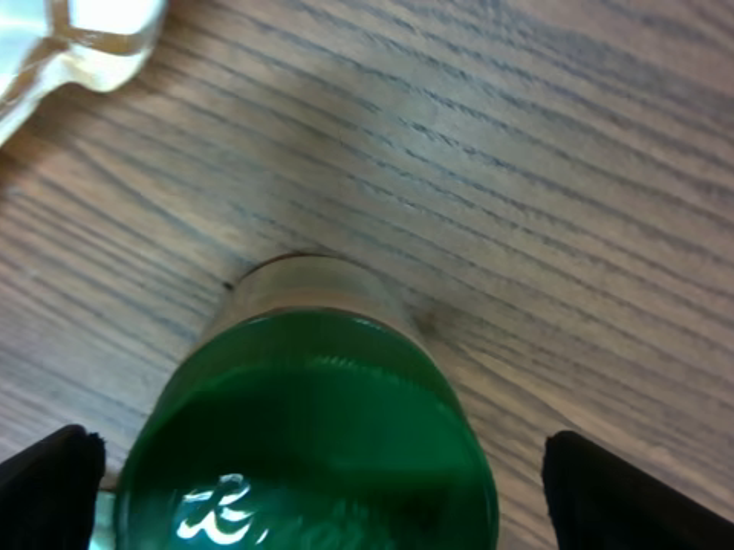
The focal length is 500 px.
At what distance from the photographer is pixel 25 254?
149mm

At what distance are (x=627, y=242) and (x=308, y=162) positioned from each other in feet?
0.351

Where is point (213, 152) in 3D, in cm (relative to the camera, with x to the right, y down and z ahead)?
(-4.7, -3.8, 14.8)

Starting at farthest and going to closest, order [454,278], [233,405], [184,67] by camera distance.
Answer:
[454,278] → [184,67] → [233,405]

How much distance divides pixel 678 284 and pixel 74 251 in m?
0.198

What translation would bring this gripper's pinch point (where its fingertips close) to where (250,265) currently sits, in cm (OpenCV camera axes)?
(-3.1, -3.8, 6.2)

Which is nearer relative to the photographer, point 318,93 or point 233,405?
point 233,405

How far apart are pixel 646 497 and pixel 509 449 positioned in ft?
0.377

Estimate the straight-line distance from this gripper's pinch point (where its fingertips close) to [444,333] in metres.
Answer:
0.082

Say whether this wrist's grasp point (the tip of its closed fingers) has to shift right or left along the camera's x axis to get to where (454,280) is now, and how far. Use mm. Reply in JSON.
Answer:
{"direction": "right", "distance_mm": 35}

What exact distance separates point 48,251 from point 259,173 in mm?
72

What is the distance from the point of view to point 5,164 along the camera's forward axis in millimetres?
143

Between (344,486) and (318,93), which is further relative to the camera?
(318,93)

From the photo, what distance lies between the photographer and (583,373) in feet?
0.578

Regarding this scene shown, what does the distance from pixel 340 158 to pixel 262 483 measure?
10.3 cm

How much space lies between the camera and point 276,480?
7.6 cm

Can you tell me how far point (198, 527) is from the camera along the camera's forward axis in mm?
75

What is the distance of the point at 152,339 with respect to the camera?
0.159m

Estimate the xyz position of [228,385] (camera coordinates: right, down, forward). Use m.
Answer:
(-0.021, 0.017, 0.075)

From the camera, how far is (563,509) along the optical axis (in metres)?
0.090

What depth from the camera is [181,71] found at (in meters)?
0.142

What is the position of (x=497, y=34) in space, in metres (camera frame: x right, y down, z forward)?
(0.039, -0.072, 0.149)

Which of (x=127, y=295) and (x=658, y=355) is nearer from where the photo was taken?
(x=127, y=295)

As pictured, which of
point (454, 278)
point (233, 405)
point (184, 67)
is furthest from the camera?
point (454, 278)

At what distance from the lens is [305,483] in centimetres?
7.6

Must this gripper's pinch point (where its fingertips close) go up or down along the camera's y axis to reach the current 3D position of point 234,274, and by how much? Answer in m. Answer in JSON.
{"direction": "up", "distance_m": 0.035}

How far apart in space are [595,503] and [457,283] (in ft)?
0.298
